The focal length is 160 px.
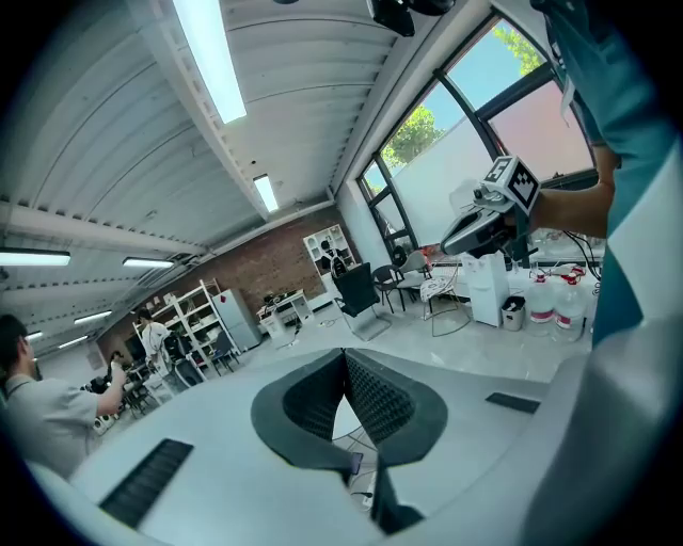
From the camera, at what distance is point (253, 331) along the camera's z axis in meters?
4.821

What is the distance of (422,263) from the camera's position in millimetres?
3188

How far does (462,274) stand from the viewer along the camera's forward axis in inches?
107.54

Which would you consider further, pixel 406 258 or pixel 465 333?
pixel 406 258

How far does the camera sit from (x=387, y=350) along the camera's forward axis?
2411 mm

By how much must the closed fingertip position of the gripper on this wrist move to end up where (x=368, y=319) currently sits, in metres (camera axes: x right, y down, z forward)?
(0.580, 1.149, 3.623)

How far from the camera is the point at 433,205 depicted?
2956mm

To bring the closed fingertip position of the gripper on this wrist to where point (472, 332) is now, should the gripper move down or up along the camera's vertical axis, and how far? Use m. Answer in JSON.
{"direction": "down", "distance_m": 0.859}

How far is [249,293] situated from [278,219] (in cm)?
295.5

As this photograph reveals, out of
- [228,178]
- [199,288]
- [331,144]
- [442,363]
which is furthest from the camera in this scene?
[199,288]

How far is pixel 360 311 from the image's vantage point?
2.888m

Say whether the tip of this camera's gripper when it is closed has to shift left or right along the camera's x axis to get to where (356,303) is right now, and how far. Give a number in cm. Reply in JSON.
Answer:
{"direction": "right", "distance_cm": 22.7}

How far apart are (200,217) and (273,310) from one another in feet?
11.314

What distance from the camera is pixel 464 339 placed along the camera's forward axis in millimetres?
1835

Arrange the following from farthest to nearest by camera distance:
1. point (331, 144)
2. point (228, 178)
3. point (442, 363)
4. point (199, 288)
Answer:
point (199, 288) → point (331, 144) → point (228, 178) → point (442, 363)

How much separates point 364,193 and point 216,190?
13.285 feet

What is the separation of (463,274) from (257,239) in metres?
6.237

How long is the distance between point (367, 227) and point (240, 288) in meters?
4.983

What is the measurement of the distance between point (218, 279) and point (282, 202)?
3728 mm

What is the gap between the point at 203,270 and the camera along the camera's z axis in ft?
16.229

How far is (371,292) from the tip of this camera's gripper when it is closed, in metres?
3.043

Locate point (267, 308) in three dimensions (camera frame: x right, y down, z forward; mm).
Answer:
(-2424, 1250, 4733)

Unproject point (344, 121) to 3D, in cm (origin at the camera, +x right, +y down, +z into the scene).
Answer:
(0.0, -297.0, 254.6)

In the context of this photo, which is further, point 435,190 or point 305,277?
point 305,277

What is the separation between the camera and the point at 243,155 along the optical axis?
88.77 inches

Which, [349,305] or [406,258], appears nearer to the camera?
[349,305]

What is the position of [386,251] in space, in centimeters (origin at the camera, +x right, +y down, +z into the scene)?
(138.7, -59.1, 511.5)
